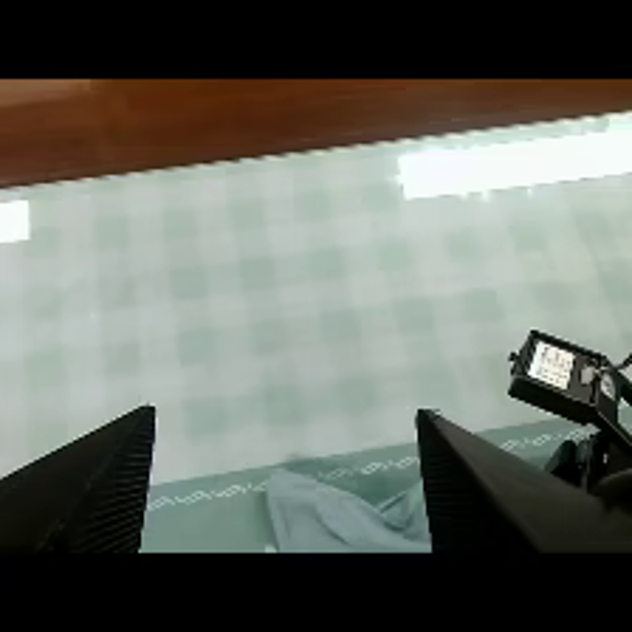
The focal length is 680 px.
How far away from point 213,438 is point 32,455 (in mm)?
175

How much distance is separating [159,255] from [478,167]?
38.5cm

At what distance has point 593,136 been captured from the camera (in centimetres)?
82.3

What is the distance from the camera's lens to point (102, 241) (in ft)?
2.47

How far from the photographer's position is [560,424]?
2.208 feet

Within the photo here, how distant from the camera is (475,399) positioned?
0.68m

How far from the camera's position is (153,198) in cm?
77.6

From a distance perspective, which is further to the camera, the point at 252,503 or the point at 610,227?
the point at 610,227

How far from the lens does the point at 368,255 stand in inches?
29.46

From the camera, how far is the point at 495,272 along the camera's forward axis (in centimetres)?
74.1

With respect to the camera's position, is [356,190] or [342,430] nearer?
[342,430]

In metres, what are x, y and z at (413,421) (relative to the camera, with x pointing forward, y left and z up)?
(0.671, -0.117, -0.094)

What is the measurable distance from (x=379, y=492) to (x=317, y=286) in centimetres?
22.7

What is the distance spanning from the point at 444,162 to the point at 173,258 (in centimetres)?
33.8

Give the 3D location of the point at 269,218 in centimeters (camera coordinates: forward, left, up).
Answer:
(76.7, 2.8, 12.3)

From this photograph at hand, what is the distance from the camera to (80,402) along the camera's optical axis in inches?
26.63

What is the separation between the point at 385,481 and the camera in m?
0.65

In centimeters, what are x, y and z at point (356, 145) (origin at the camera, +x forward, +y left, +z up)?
(81.5, -7.5, 21.9)

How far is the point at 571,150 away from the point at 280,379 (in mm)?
454

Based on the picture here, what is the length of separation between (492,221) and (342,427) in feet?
0.98
